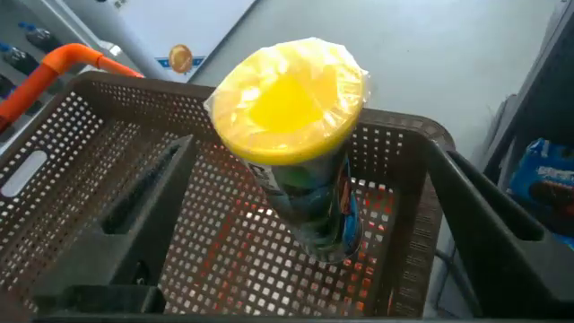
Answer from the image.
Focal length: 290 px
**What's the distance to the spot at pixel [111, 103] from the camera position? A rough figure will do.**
Approx. 18 inches.

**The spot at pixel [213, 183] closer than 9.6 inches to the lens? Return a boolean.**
False

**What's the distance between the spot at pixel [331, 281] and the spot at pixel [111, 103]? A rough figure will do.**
Approx. 16 inches.

